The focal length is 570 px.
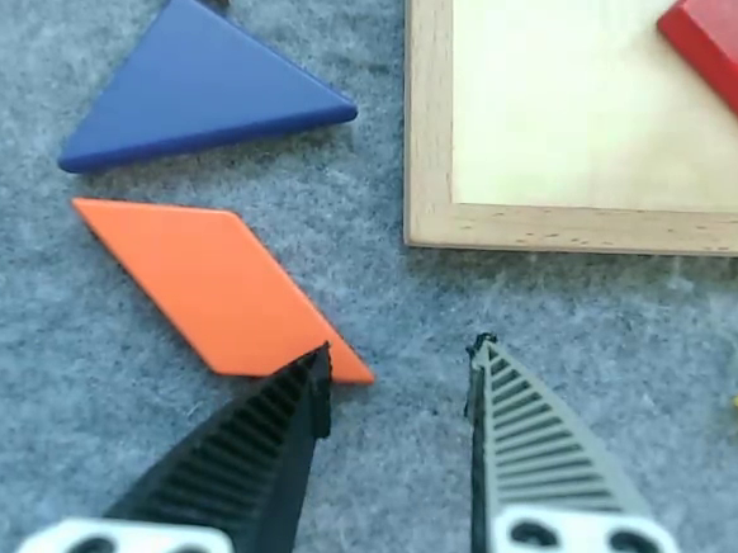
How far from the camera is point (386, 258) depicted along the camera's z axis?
134 millimetres

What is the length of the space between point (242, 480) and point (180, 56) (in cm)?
8.8

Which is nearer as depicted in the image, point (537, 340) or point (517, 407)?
point (517, 407)

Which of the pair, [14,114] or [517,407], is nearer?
[517,407]

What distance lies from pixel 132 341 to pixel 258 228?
0.037 metres

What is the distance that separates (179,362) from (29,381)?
0.032 metres

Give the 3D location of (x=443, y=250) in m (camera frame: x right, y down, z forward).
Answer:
(0.018, -0.006, 0.135)

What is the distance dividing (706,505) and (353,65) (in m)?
0.134

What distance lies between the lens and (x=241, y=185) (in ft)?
0.433

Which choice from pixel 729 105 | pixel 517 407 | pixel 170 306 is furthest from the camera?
pixel 729 105

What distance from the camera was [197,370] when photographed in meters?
0.128

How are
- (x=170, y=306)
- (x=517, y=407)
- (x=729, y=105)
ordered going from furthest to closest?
1. (x=729, y=105)
2. (x=170, y=306)
3. (x=517, y=407)

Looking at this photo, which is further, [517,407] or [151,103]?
[151,103]

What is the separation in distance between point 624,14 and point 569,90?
0.079 ft

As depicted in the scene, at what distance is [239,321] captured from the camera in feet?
0.399

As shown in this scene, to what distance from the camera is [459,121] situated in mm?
135

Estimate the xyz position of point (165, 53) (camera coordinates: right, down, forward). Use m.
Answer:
(-0.044, -0.048, 0.123)

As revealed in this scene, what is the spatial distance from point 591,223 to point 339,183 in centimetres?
5.8

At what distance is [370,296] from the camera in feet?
0.436

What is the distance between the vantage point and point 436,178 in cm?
12.8

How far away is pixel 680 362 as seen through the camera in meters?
0.140

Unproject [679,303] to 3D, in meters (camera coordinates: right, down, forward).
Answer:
(0.075, 0.007, 0.140)

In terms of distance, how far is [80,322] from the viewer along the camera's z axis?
12.7cm
